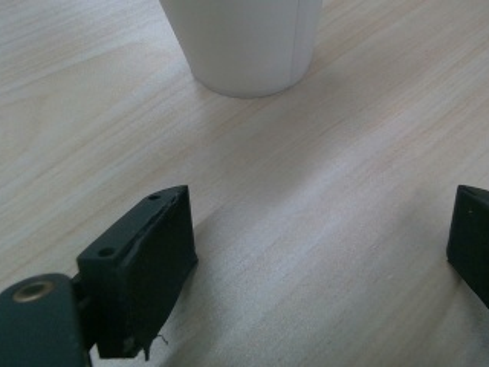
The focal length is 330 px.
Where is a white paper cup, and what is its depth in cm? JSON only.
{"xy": [246, 38], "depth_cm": 10.9}
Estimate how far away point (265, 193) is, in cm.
11.5
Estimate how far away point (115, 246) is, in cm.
6.2
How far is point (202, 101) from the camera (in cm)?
13.4
